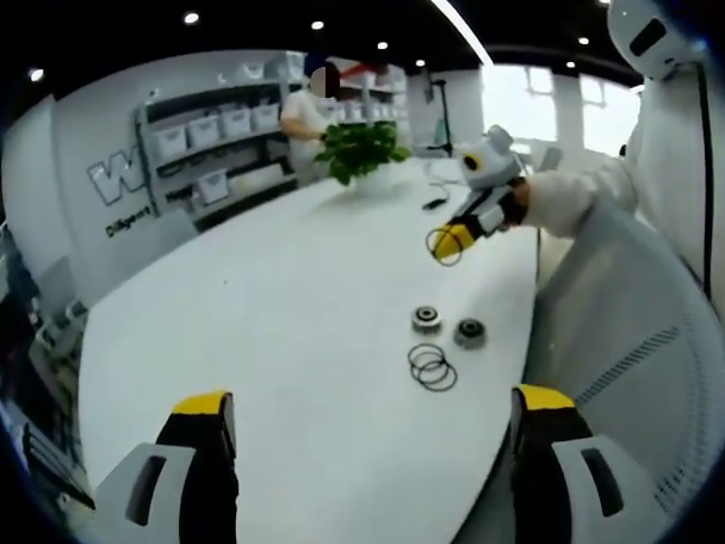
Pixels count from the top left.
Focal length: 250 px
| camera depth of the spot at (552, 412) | 0.066m |
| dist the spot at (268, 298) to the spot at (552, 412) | 0.449m |
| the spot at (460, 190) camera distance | 0.906m |
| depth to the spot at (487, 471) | 0.154m |
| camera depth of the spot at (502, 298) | 0.350m |
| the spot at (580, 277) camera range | 0.251m |
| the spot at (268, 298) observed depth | 0.442m |
